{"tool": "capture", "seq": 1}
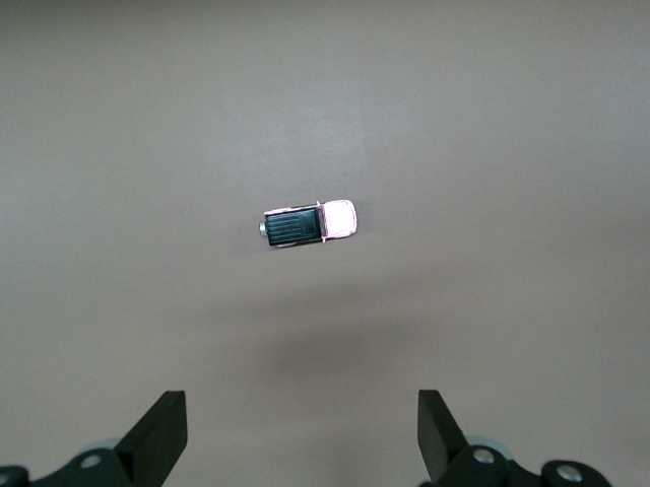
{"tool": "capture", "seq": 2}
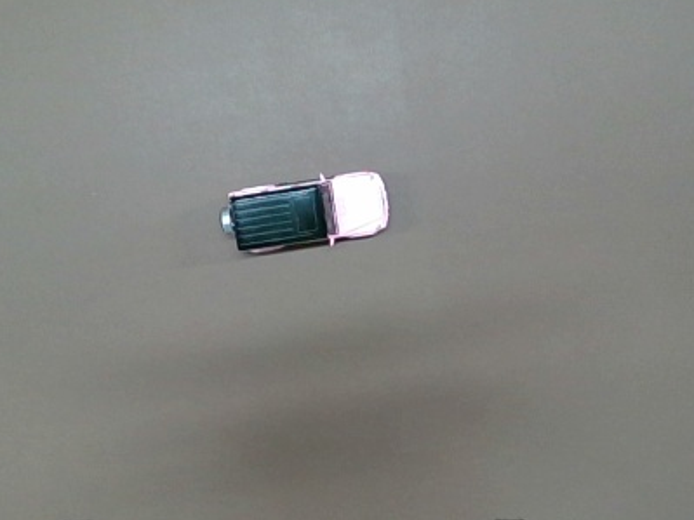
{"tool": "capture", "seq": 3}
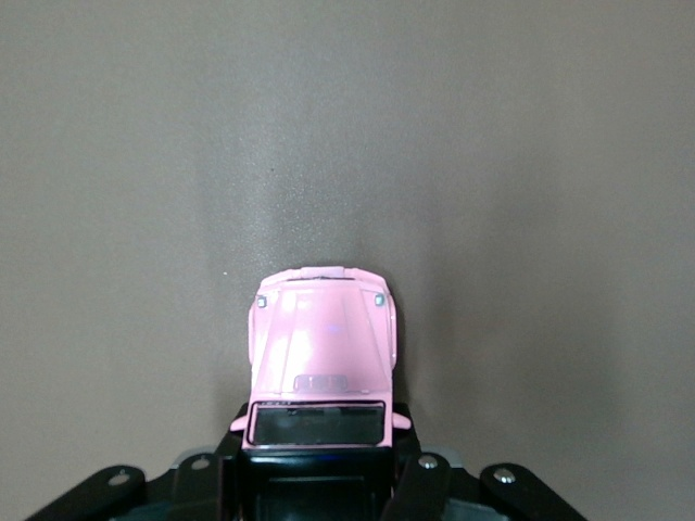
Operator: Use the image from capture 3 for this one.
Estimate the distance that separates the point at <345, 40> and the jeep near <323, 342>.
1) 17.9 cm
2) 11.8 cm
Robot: 2)
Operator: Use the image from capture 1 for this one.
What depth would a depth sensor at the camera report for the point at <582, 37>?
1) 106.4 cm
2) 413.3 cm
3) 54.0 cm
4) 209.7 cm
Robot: 3)
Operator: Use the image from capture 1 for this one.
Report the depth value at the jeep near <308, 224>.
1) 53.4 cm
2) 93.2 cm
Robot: 1)
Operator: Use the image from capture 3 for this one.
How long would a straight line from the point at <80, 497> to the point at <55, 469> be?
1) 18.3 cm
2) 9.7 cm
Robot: 2)
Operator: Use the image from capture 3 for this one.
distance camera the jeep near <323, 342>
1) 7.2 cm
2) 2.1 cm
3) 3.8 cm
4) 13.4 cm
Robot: 4)
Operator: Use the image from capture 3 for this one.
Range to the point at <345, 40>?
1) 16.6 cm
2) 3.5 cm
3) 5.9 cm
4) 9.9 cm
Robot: 1)
